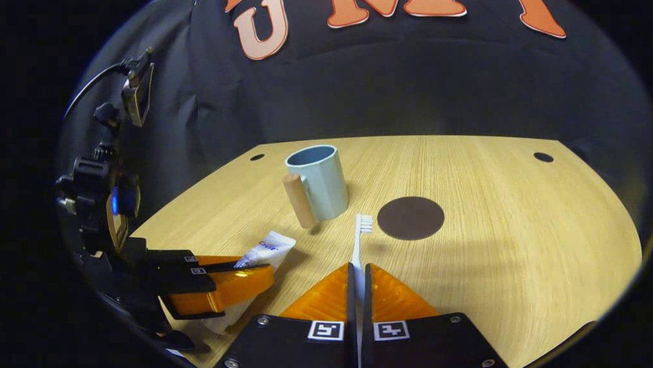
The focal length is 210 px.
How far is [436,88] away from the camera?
38.7 centimetres

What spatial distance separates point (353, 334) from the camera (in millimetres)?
65

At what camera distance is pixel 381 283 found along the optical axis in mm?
112

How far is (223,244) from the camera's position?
290 millimetres

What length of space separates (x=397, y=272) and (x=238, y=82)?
846mm

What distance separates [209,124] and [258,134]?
285mm

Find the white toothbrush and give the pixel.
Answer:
(357,252)

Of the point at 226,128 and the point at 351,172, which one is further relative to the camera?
the point at 226,128

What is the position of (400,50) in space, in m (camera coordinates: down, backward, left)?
(-0.359, -0.364, -0.160)

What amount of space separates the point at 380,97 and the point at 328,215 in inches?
15.29

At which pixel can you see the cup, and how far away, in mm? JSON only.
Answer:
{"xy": [319, 180], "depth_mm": 250}

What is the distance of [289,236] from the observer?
0.274 metres

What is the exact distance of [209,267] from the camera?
0.167m

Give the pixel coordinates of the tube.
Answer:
(268, 248)

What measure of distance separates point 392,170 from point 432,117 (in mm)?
231

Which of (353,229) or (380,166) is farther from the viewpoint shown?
(380,166)

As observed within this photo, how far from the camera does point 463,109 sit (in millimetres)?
386

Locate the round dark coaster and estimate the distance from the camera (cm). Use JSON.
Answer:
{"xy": [410, 218], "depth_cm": 24.0}

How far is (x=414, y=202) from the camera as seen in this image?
0.864ft

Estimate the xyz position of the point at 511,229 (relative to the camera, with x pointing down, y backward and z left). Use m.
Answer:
(0.066, -0.164, -0.217)

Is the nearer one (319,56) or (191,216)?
(191,216)
